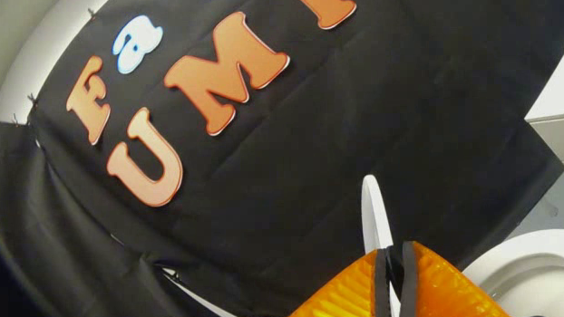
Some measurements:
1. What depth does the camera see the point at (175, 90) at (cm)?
It's about 101.0 centimeters away.
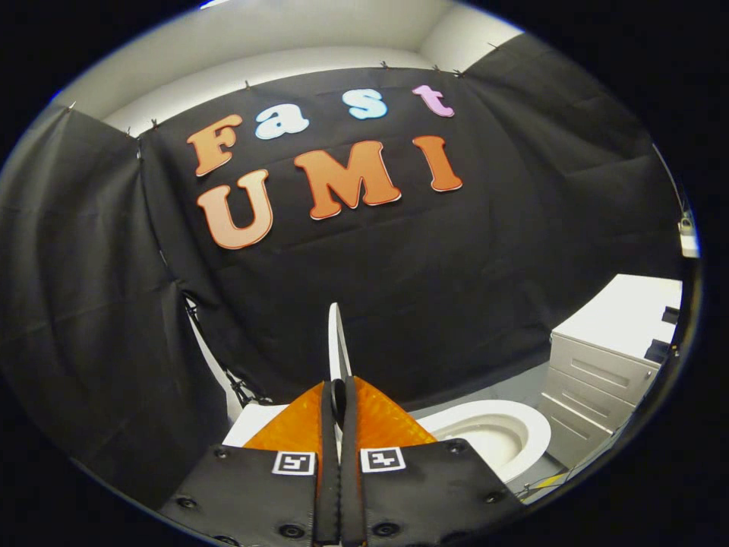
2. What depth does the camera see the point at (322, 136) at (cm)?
It's about 88.7 centimeters away.
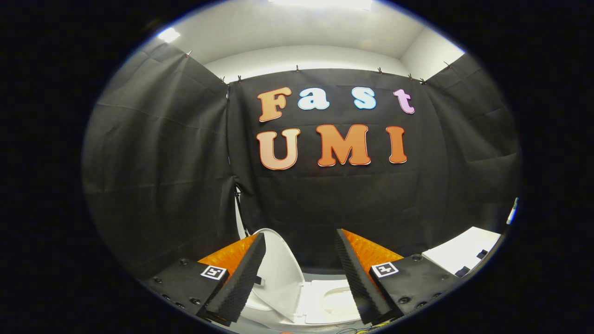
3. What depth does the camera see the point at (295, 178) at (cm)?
It's about 108.0 centimeters away.
